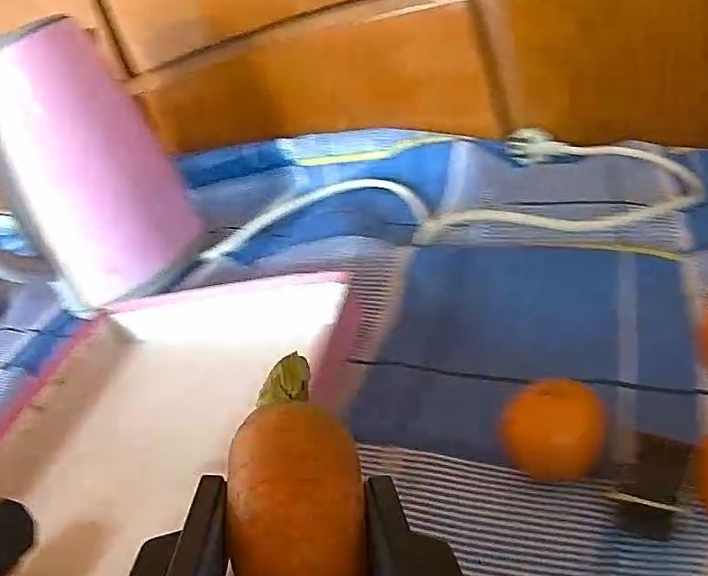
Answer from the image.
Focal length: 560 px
**Question:** what is distance between pixel (371, 458) and pixel (165, 410)
Report lengths in centimetres.
**Answer:** 12.6 centimeters.

**Question:** Say whether pixel (165, 410) is located less than 46 centimeters from the camera that shot this.
**Answer:** Yes.

**Question:** Depth to pixel (656, 145), please. Report lengths in centimetres.
**Answer:** 38.4 centimeters.

**Question:** Give me the depth of pixel (371, 458). Report lengths in centimetres.
**Answer:** 22.7 centimeters.

**Question:** What's the z-distance of pixel (241, 306) from the camera, in centimetres?
**Answer:** 33.1 centimeters.

